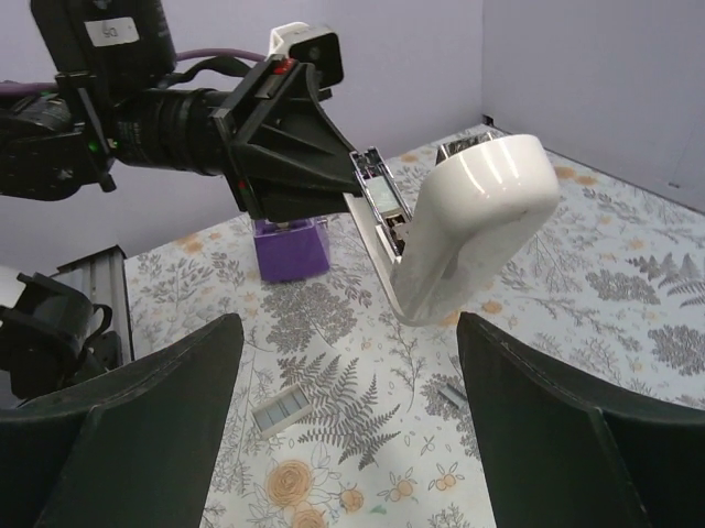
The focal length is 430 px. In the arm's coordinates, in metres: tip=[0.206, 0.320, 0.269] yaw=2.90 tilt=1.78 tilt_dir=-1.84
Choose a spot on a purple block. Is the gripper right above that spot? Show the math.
Purple block: at (292, 252)
Spot straight below the gripper: below the image
Gap right in the image ≈ -0.112 m
Gap up in the image ≈ 0.340 m
Image right, in the arm's axes = (cos(yaw), sin(yaw)) = (cos(2.90), sin(2.90)) = (-0.971, 0.239)
Image up, in the arm's axes = (-sin(yaw), cos(yaw)) = (-0.239, -0.971)
Move = gap right * image right + gap up * image up = -0.112 * (-0.971, 0.239) + 0.340 * (-0.239, -0.971) = (0.027, -0.357) m
Target = tip + move = (0.206, 0.320) + (0.027, -0.357) = (0.233, -0.037) m
Length of the move = sqrt(0.027^2 + (-0.357)^2) = 0.358 m
Lined up (within 0.02 m)? 0.358 >= 0.02, so no
